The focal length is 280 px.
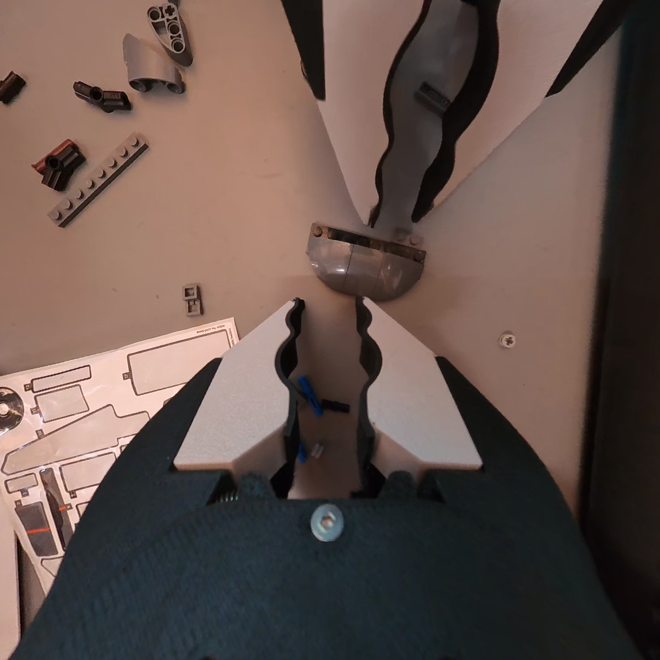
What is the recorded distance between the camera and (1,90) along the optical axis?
0.458 ft

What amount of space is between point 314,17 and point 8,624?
0.32 metres

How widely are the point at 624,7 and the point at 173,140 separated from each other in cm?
17.6

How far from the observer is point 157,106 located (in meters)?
0.15

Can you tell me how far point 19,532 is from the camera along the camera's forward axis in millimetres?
156

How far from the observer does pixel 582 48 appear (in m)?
0.07

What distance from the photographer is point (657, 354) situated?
13.8 cm

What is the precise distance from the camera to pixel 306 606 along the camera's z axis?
0.04m

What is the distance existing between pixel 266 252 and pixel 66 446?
15.4cm

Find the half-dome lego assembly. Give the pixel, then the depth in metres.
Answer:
(365, 265), 0.146 metres

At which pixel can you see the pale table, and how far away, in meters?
[214,228], 0.152 meters

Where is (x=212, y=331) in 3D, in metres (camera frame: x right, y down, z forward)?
(-0.066, 0.001, 0.155)

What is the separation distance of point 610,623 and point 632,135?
208 mm

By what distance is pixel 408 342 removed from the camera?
3.94 inches

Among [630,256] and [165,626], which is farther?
[630,256]

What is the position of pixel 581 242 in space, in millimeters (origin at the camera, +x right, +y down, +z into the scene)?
(141, -49, 155)

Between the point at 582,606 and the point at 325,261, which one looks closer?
the point at 582,606

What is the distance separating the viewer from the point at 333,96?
85 millimetres

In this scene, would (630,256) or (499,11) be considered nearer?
(499,11)
